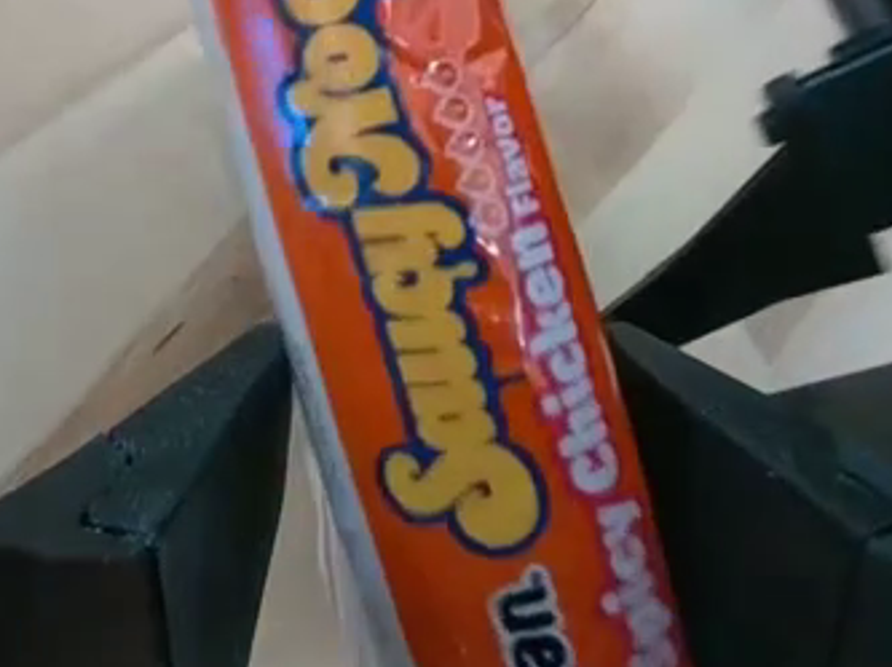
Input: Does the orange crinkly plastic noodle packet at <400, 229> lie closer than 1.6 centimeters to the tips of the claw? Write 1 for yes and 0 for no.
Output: 0
